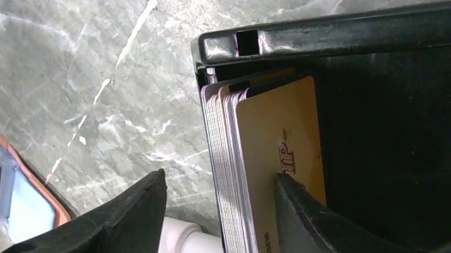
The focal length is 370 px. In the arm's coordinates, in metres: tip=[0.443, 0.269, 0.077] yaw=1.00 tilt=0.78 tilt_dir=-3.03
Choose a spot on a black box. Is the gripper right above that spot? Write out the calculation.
Black box: at (421, 24)
Where the gripper would land: (281, 141)
Gap right in the image ≈ 0.066 m
Gap up in the image ≈ 0.060 m
Image right, in the arm's axes = (cos(yaw), sin(yaw)) = (cos(1.00), sin(1.00)) = (0.540, 0.841)
Image up, in the arm's axes = (-sin(yaw), cos(yaw)) = (-0.841, 0.540)
Move = gap right × image right + gap up × image up = 0.066 × (0.540, 0.841) + 0.060 × (-0.841, 0.540) = (-0.015, 0.088) m
Target = tip + move = (0.443, 0.269) + (-0.015, 0.088) = (0.428, 0.357) m
Distance to move = √((-0.015)² + 0.088²) = 0.089 m
Lined up (within 0.02 m)? 0.089 ≥ 0.02, so no
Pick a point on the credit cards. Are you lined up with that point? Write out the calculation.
Credit cards: at (229, 143)
Where the gripper would land: (281, 141)
Gap right in the image ≈ 0.009 m, after correcting for the viewing angle (in raw pixels, the point is left of the landing spot)
Gap up in the image ≈ 0.019 m
Image right, in the arm's axes = (cos(yaw), sin(yaw)) = (cos(1.00), sin(1.00)) = (0.540, 0.841)
Image up, in the arm's axes = (-sin(yaw), cos(yaw)) = (-0.841, 0.540)
Move = gap right × image right + gap up × image up = 0.009 × (0.540, 0.841) + 0.019 × (-0.841, 0.540) = (-0.011, 0.018) m
Target = tip + move = (0.443, 0.269) + (-0.011, 0.018) = (0.432, 0.287) m
Distance to move = √((-0.011)² + 0.018²) = 0.021 m
Lined up (within 0.02 m)? 0.021 ≥ 0.02, so no
